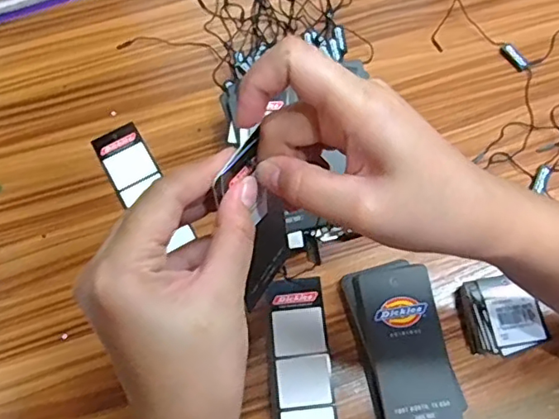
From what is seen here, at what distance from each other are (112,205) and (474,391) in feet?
0.994

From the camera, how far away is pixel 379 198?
22.1 centimetres

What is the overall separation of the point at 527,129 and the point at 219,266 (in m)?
0.329

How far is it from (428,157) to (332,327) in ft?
0.660

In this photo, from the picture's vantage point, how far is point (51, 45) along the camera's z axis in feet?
1.651

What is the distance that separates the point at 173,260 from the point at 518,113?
0.330 m

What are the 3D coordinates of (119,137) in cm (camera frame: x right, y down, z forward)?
(-13.2, -5.9, 46.8)

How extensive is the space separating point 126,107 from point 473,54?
0.299 m

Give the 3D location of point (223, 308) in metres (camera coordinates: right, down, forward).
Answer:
(-0.023, 0.041, 0.226)

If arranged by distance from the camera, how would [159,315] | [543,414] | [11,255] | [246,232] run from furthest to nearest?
[11,255], [543,414], [246,232], [159,315]

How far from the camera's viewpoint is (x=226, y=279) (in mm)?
229

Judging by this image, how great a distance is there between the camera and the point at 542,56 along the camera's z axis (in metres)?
0.478

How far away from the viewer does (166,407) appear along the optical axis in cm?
21.4

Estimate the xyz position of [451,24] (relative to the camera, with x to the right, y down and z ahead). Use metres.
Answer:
(0.151, -0.162, 0.490)

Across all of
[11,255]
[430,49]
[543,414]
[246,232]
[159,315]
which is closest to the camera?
[159,315]

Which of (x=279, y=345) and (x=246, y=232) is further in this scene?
(x=279, y=345)

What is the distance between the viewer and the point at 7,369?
40.1 centimetres

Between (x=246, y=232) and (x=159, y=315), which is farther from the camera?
(x=246, y=232)

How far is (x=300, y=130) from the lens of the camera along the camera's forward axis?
240mm

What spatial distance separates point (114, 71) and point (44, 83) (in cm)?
6.0

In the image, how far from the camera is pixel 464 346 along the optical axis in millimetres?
389

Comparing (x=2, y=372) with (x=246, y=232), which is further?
(x=2, y=372)

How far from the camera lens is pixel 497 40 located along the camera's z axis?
481 mm
